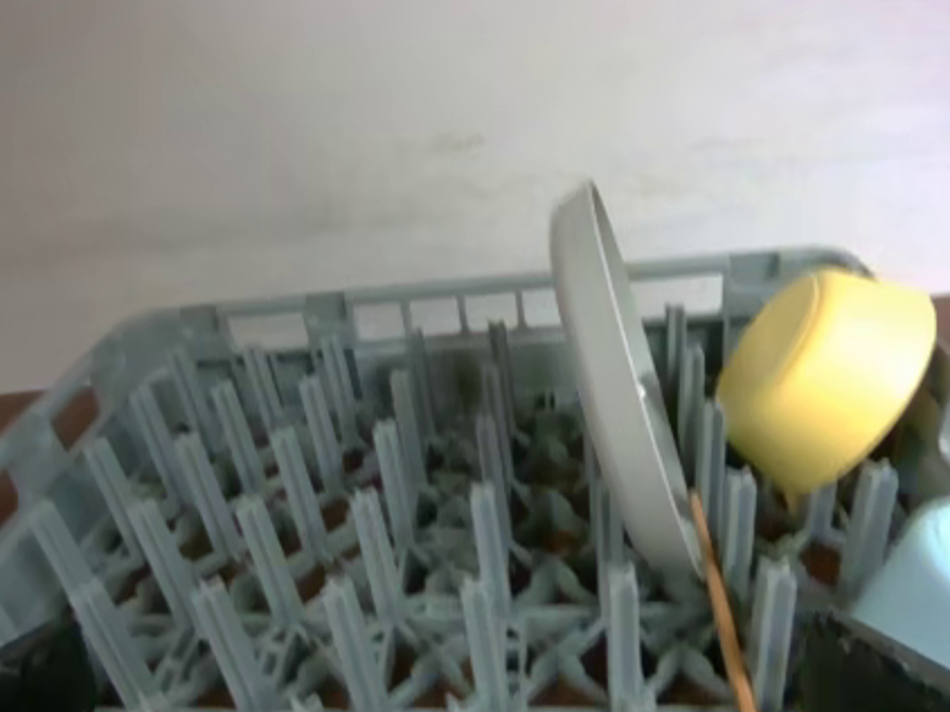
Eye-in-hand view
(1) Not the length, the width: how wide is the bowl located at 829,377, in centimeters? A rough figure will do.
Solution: 11 centimeters.
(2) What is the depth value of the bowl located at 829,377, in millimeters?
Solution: 328 millimeters.
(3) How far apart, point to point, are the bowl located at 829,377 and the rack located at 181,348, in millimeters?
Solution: 424 millimeters.
